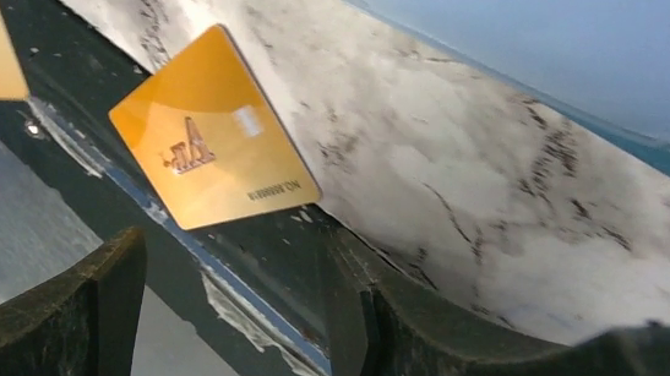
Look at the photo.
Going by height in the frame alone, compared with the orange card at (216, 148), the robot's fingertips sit lower.
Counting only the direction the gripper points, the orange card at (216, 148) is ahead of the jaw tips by 3 centimeters.
